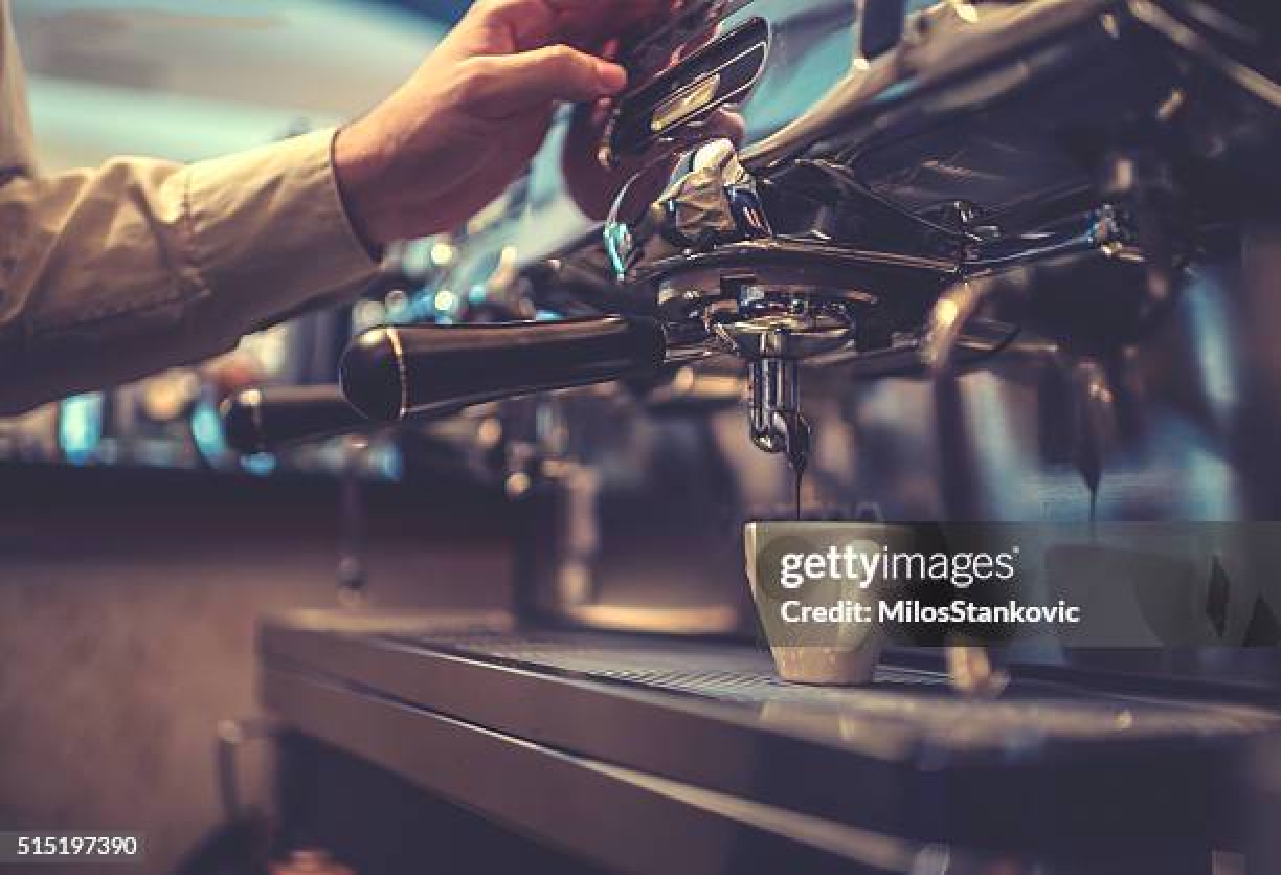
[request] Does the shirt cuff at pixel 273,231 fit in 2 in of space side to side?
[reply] No
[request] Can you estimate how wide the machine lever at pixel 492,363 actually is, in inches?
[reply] About 1.1 in
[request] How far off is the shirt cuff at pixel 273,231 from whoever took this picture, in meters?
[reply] About 0.884 m
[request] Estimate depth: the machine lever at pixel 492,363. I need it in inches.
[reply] About 27.8 in
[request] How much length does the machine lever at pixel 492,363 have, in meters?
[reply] About 0.125 m
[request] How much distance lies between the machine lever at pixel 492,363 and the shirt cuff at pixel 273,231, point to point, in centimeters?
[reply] About 22.6 cm
